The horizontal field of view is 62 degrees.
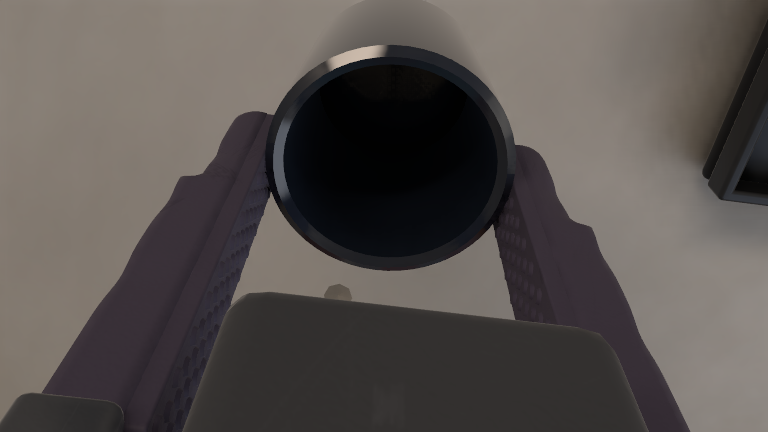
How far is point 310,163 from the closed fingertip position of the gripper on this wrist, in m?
0.020

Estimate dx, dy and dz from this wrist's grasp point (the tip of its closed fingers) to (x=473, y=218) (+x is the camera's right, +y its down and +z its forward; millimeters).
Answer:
(20, 16, -16)

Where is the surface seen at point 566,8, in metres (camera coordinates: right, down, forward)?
(0.077, -0.087, 0.270)

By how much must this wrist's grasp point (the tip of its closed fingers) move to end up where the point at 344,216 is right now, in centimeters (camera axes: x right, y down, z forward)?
(-1.1, 1.5, -0.2)

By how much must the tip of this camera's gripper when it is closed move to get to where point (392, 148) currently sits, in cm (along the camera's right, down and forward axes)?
(0.2, -0.6, 3.3)

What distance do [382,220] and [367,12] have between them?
5.3cm

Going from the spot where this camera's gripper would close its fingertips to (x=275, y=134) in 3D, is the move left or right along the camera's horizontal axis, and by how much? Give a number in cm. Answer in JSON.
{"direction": "left", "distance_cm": 2.4}

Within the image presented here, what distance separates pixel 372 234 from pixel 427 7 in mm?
62

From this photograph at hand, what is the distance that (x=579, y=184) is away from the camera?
31.3 centimetres

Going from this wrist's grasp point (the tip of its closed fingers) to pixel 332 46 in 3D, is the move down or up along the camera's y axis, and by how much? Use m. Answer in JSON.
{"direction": "up", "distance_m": 0.022}

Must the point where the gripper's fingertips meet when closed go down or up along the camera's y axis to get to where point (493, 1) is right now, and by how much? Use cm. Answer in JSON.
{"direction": "up", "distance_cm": 7.5}

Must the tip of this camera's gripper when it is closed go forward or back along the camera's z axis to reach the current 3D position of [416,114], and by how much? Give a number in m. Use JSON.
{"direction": "forward", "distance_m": 0.027}

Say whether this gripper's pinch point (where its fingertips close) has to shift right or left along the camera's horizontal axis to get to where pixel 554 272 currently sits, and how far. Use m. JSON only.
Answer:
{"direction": "right", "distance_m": 0.030}

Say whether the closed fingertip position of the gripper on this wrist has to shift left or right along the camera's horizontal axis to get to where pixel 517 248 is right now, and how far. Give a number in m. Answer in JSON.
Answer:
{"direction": "right", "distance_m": 0.027}

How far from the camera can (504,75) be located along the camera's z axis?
0.938 feet

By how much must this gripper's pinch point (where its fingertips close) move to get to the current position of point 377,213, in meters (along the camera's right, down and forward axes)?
(-0.003, 0.014, 0.004)

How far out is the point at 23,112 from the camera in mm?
300

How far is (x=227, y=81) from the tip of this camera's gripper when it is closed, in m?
0.149

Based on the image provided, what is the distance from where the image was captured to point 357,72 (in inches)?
7.42

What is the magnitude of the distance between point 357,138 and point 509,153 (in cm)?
7.0
